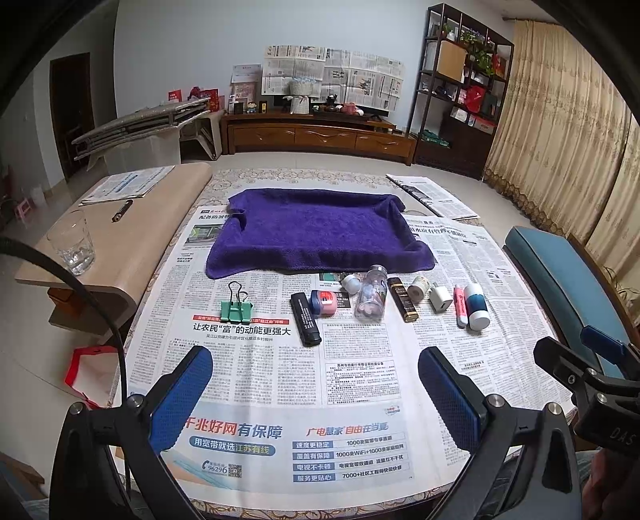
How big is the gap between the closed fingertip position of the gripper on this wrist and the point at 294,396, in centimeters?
15.6

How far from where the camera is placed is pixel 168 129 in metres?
0.994

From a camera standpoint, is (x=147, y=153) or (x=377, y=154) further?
(x=377, y=154)

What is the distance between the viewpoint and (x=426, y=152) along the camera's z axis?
215.1 centimetres

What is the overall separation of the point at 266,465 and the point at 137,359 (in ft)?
0.692

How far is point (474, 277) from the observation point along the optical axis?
0.417 meters

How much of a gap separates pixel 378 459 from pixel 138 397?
24.3 cm

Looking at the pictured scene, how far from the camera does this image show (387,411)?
24.3cm

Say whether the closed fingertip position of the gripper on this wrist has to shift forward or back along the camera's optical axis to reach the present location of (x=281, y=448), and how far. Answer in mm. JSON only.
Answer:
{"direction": "forward", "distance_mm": 77}

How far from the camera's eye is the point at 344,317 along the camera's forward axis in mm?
334

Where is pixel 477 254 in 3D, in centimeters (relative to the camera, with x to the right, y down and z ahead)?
(37.6, -5.6, 48.1)

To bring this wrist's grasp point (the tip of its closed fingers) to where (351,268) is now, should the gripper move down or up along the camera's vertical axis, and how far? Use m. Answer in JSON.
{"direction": "up", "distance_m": 0.051}

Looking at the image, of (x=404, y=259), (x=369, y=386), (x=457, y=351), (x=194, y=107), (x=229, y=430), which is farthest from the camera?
(x=194, y=107)

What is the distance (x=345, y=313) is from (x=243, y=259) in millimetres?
175

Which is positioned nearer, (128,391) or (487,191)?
(128,391)

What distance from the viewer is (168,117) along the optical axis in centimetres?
95.0

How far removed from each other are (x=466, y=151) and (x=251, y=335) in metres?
2.965

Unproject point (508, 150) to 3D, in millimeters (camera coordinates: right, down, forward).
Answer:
(2136, -1418, 1818)

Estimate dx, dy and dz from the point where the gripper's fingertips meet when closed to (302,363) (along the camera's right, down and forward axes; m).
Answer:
(-0.016, 0.066, 0.151)

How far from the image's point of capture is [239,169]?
68.0 cm

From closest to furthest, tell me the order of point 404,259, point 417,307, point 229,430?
point 229,430 < point 417,307 < point 404,259

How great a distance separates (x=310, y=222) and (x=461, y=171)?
9.006 ft

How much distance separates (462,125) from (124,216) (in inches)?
115.05

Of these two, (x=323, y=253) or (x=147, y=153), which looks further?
(x=147, y=153)

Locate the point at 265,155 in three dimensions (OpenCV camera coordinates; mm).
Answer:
(-458, -1097, 1979)

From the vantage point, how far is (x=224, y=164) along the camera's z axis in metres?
1.814

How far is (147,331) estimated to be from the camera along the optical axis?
0.919ft
